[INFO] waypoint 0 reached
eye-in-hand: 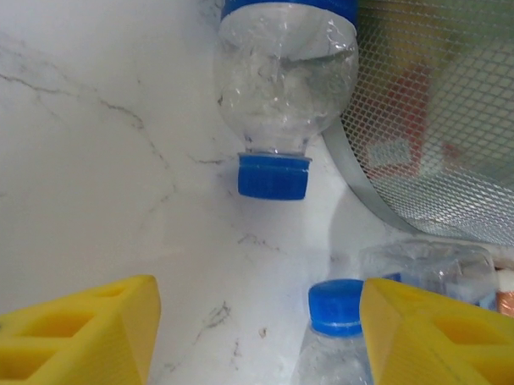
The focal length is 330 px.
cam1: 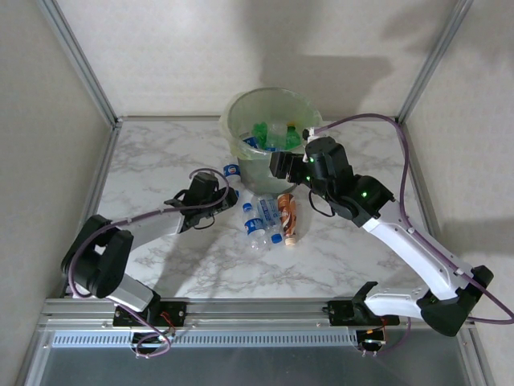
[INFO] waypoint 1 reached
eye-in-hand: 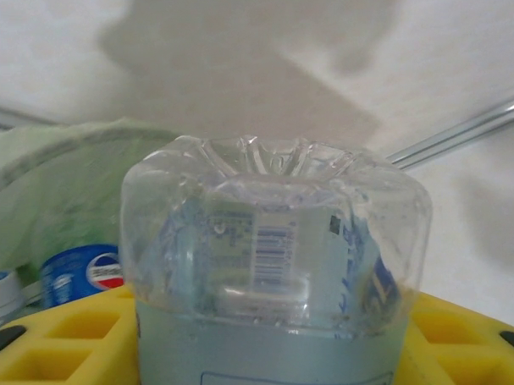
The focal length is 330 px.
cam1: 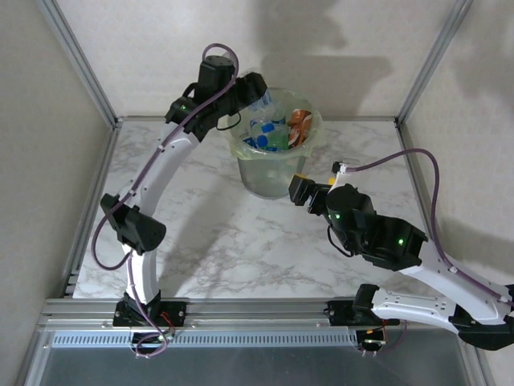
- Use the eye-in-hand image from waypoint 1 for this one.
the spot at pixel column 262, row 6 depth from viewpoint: 0.33 m.
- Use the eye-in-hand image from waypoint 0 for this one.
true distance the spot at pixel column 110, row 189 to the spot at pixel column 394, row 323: 0.11 m.
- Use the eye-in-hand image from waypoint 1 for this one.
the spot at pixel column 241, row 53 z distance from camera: 0.39 m.
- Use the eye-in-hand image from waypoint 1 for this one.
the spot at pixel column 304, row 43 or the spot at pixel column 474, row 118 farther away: The spot at pixel column 474, row 118.
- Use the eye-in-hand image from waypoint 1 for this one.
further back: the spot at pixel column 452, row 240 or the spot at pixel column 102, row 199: The spot at pixel column 452, row 240.
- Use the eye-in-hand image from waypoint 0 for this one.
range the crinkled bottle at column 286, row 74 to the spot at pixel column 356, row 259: 0.12 m.
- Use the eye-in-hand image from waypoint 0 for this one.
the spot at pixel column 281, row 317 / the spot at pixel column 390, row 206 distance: 0.09 m.
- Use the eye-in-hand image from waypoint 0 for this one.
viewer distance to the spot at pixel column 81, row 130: 0.13 m.
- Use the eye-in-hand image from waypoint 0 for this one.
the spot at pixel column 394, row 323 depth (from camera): 0.07 m.
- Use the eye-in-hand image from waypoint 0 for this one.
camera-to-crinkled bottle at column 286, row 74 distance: 0.13 m.
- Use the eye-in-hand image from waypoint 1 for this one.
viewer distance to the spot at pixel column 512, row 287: 0.54 m.
